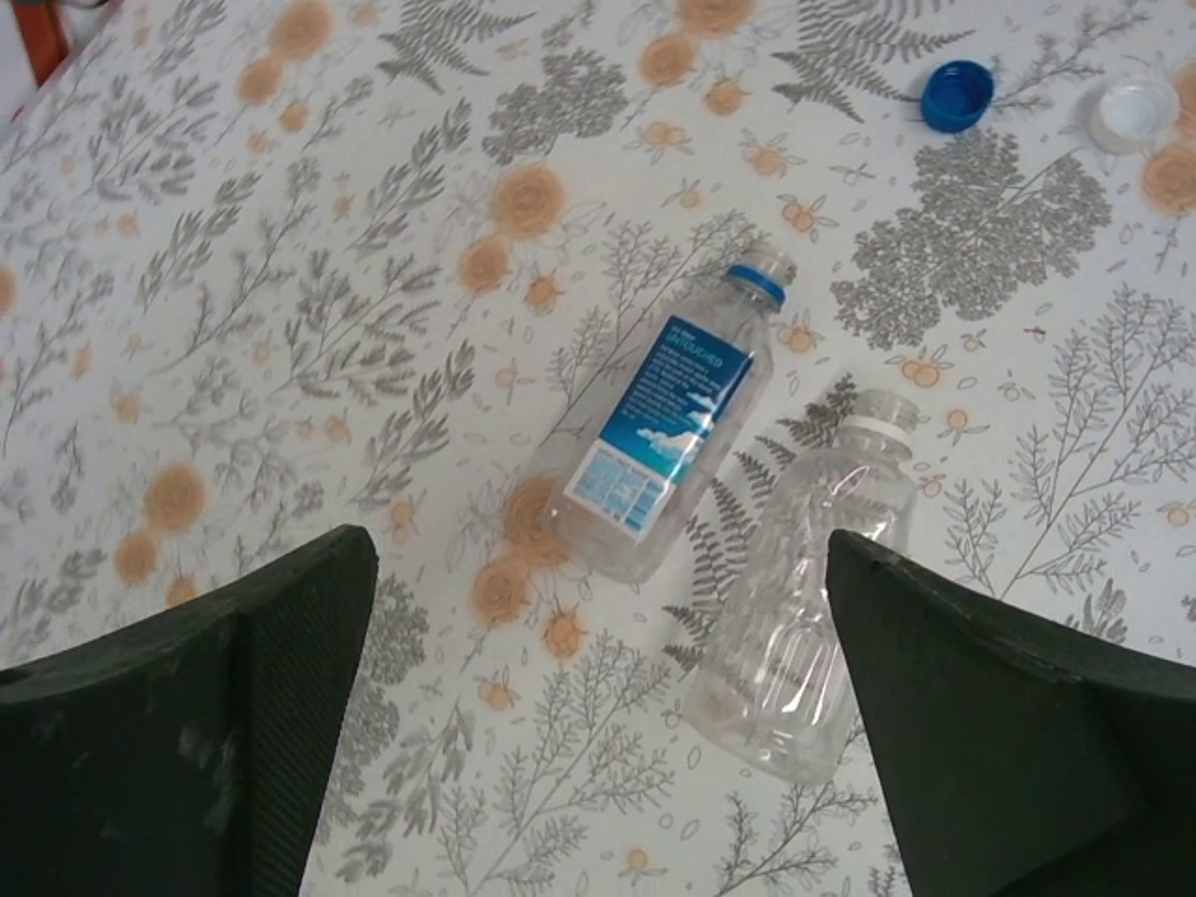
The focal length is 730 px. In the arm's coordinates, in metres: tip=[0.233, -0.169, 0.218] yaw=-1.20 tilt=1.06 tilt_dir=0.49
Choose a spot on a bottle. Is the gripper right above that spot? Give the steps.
Bottle: at (621, 505)
Where the gripper would land: (693, 564)
Offset right in the picture: about -0.024 m
Offset up in the picture: about 0.023 m
Picture right, in the arm's axes = (cos(yaw), sin(yaw)) = (cos(-1.20), sin(-1.20)) = (0.362, -0.932)
Picture up, in the arm's axes = (-sin(yaw), cos(yaw)) = (0.932, 0.362)
Move = offset right * picture right + offset up * picture up = -0.024 * (0.362, -0.932) + 0.023 * (0.932, 0.362) = (0.013, 0.031) m
New position = tip + move = (0.233, -0.169) + (0.013, 0.031) = (0.246, -0.138) m
Length of the move = sqrt(0.013^2 + 0.031^2) = 0.034 m
Lined up (within 0.02 m)? 0.034 >= 0.02, so no
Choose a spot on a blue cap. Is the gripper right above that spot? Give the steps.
Blue cap: at (957, 94)
Where the gripper would land: (693, 564)
Offset right in the picture: about 0.133 m
Offset up in the picture: about 0.223 m
Picture right, in the arm's axes = (cos(yaw), sin(yaw)) = (cos(-1.20), sin(-1.20)) = (0.362, -0.932)
Picture up, in the arm's axes = (-sin(yaw), cos(yaw)) = (0.932, 0.362)
Move = offset right * picture right + offset up * picture up = 0.133 * (0.362, -0.932) + 0.223 * (0.932, 0.362) = (0.256, -0.043) m
New position = tip + move = (0.233, -0.169) + (0.256, -0.043) = (0.489, -0.212) m
Length of the move = sqrt(0.256^2 + (-0.043)^2) = 0.260 m
Lined up (within 0.02 m)? 0.260 >= 0.02, so no
